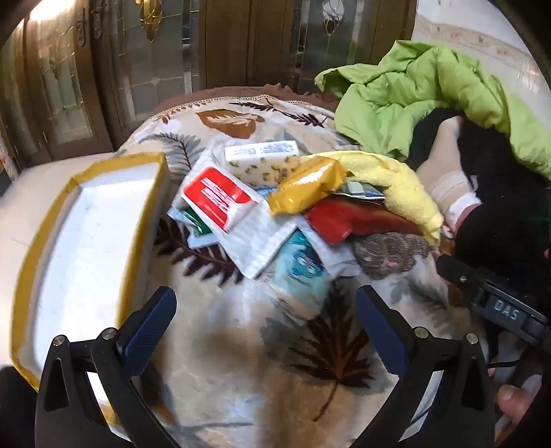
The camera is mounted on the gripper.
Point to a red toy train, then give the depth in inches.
I'd need a view that shows the red toy train, and this one doesn't.
Locate a blue pack and estimate the distance from the camera (inches).
301,269, 7.0 inches
Where in the image can you see the leaf-patterned blanket?
240,345
Locate the red-and-white tissue pack with one point.
218,198
